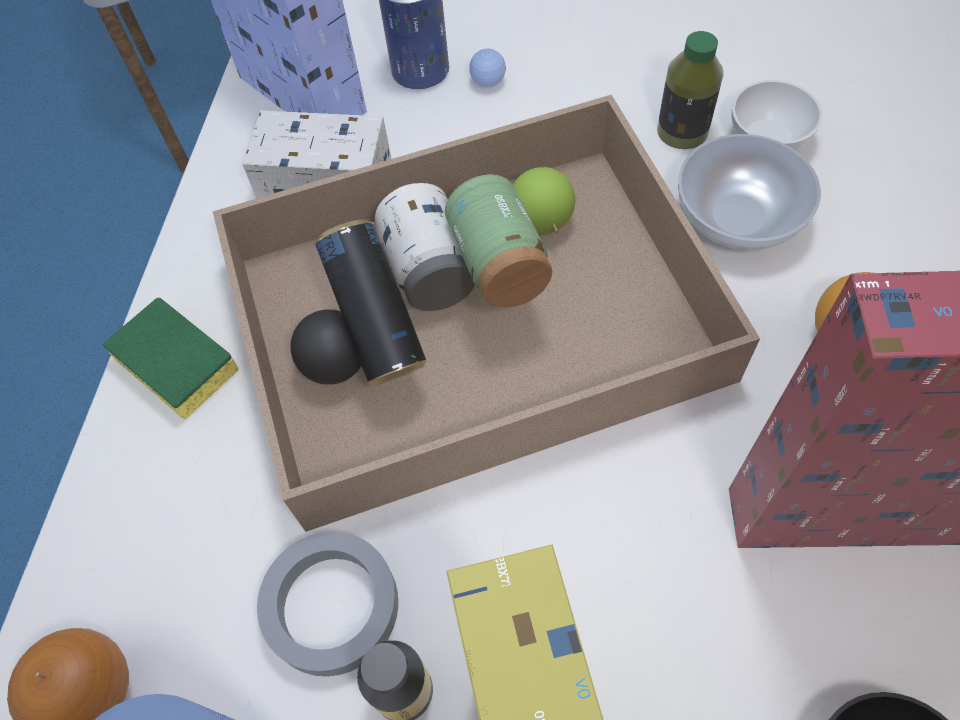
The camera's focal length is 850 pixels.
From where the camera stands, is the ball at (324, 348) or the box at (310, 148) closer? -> The ball.
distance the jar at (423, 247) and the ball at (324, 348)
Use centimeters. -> 12.6 centimeters.
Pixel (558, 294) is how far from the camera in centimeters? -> 80.9 centimeters.
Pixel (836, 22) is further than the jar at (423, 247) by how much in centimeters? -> 22.5 centimeters.
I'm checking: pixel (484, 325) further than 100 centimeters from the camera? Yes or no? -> No.
